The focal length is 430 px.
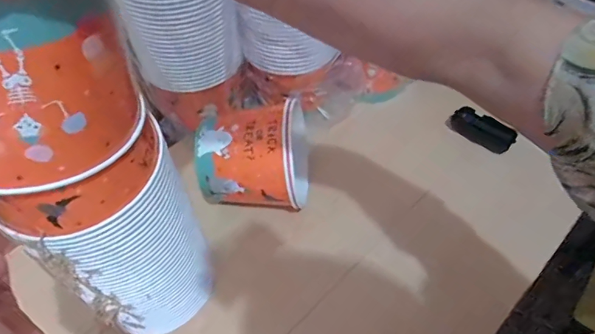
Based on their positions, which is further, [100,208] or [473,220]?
[473,220]

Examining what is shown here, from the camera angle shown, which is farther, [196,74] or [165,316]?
[196,74]

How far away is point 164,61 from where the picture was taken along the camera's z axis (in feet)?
2.068

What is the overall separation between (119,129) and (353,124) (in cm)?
67.7

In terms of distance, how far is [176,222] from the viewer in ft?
1.675

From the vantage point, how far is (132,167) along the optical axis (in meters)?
0.364

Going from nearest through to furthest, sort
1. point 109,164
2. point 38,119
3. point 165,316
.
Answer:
1. point 38,119
2. point 109,164
3. point 165,316

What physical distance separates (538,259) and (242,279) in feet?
2.049

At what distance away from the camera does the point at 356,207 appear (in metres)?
0.684

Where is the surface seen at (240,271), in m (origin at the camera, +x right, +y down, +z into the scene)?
(-0.084, 0.154, 0.631)

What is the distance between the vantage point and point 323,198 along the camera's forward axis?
2.266ft

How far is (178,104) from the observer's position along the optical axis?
718 millimetres

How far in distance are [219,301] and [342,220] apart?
21.8 cm

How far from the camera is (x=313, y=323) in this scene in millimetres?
609

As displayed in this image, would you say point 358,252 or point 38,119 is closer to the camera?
point 38,119

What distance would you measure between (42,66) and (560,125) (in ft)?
1.030

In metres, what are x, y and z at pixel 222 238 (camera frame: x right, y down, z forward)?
(-0.115, 0.111, 0.661)

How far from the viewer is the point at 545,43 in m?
0.257

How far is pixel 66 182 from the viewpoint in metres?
0.315

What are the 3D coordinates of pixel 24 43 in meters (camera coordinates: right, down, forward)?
(-0.155, -0.070, 0.242)

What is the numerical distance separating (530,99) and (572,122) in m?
0.029

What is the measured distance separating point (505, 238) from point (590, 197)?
26.85 inches

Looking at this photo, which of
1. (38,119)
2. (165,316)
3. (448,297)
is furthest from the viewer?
(448,297)
